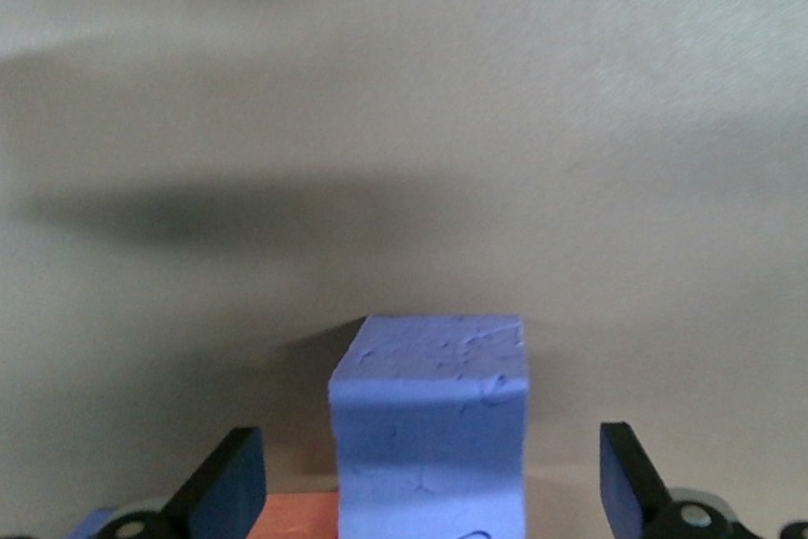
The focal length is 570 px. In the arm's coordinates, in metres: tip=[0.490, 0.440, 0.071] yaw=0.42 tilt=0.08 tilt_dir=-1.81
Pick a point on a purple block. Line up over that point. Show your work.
Purple block: pixel (427, 428)
Spot straight below the gripper: (436, 418)
Gap right in the image ≈ -0.003 m
Gap up in the image ≈ -0.004 m
Image right, in the arm's axes = (cos(yaw), sin(yaw)) = (cos(0.42), sin(0.42)) = (0.913, 0.408)
Image up, in the arm's axes = (-sin(yaw), cos(yaw)) = (-0.408, 0.913)
Move = gap right × image right + gap up × image up = -0.003 × (0.913, 0.408) + (-0.004) × (-0.408, 0.913) = (-0.001, -0.005) m
New position = tip + move = (0.490, 0.440) + (-0.001, -0.005) = (0.489, 0.435) m
Distance to move = √((-0.001)² + (-0.005)²) = 0.005 m
Lined up already (within 0.02 m)? 0.005 < 0.02, so yes
